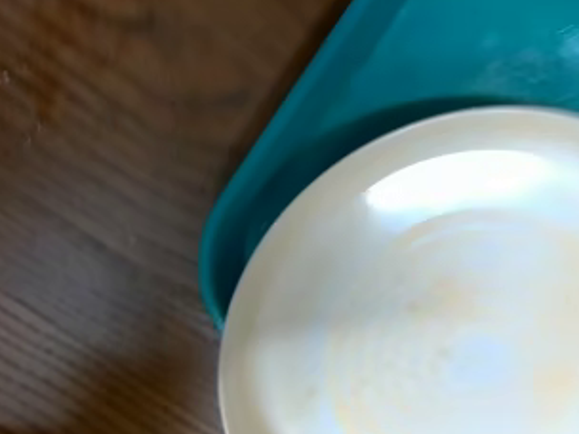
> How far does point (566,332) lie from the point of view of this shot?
0.216 m.
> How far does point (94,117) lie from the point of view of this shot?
0.216 m.
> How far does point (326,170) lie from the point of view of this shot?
0.213 m.
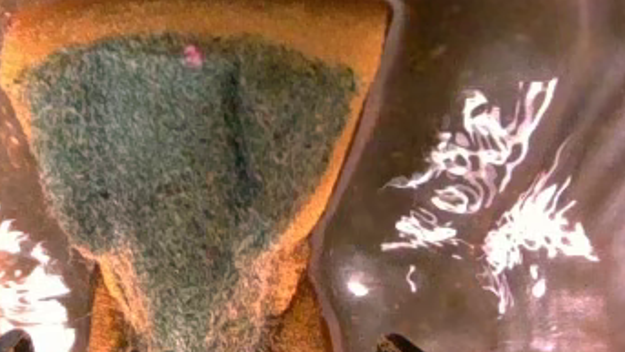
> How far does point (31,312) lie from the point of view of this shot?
0.121 m.
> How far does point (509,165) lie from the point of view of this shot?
0.109 m.
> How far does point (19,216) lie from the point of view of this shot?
0.109 m.
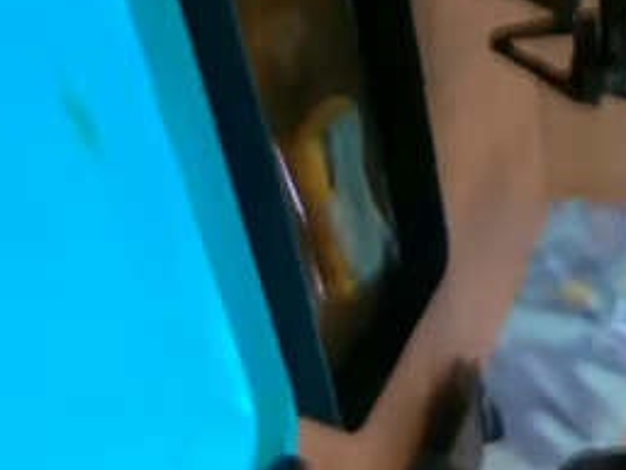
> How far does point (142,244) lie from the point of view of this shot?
0.307 m.
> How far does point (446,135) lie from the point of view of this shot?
0.621 m.
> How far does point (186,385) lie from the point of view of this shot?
0.331 m.
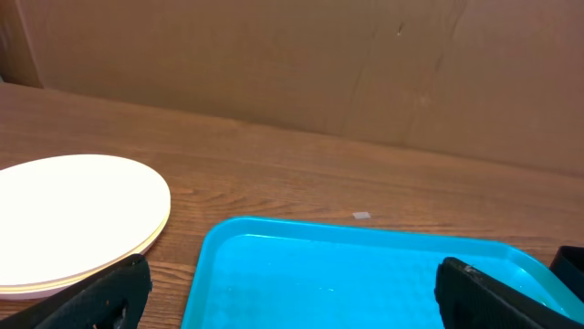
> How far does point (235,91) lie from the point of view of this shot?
0.573 m.
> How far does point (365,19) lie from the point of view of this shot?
0.502 m.
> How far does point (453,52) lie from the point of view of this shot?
0.539 m.
